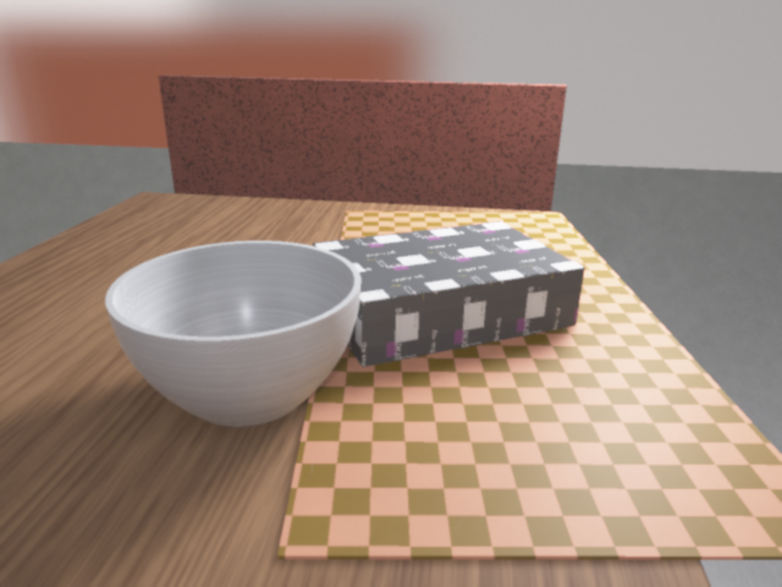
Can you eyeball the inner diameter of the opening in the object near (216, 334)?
16 cm

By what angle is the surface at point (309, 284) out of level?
74 deg

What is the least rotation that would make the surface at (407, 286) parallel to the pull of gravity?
90 deg

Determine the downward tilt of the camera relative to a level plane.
24 deg

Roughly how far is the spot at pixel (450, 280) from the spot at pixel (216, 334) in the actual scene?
20 cm

